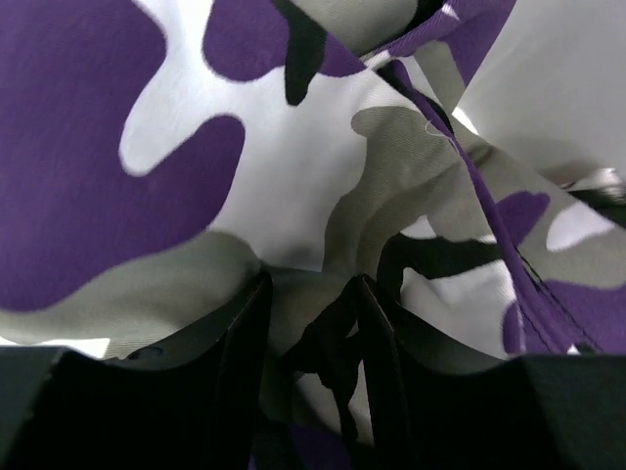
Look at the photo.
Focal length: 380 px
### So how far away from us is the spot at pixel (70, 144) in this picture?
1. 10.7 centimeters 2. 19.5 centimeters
1

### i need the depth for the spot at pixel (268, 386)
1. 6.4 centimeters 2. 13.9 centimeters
2

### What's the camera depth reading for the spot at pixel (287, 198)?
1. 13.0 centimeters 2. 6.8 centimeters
1

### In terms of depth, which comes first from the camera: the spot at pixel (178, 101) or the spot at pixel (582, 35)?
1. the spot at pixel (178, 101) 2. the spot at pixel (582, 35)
1

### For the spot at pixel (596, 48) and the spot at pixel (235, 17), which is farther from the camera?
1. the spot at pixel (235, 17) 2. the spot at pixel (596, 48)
2

